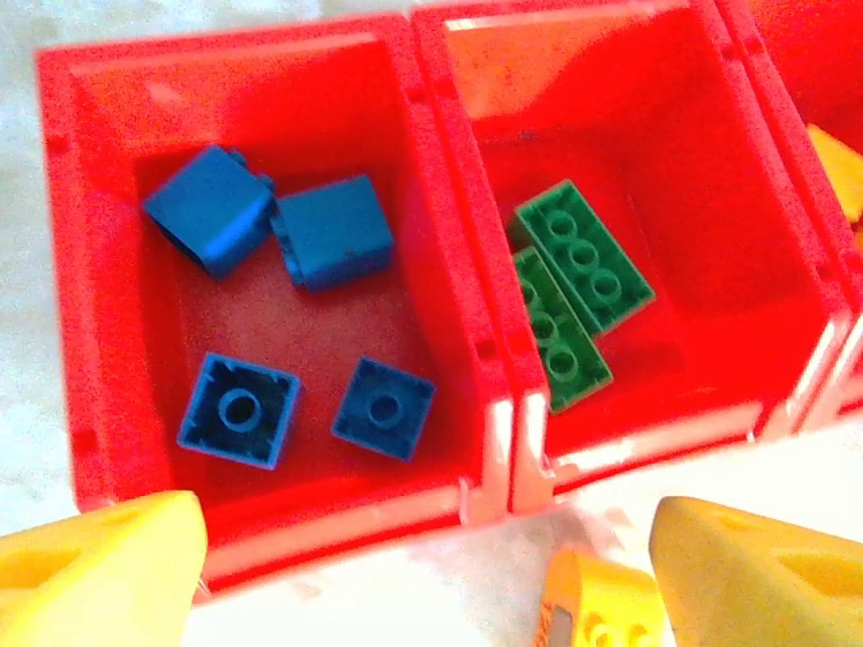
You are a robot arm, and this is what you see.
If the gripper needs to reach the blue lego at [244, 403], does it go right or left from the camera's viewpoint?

left

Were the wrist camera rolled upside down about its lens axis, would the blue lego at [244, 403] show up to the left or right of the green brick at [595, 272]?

right

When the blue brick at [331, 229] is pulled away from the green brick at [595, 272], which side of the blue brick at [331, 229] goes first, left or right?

left

